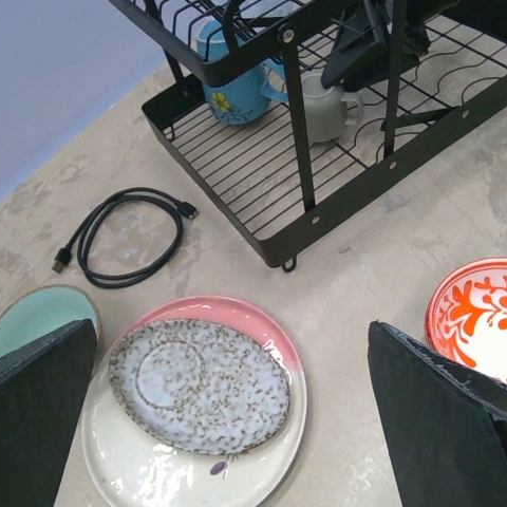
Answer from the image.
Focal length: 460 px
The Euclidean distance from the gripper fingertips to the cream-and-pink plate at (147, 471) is 299 millimeters.
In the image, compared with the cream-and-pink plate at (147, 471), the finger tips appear higher.
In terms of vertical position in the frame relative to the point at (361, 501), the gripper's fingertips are further up.
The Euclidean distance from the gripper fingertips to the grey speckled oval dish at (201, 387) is 283 millimeters.
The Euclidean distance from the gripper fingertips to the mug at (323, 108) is 392 millimeters.
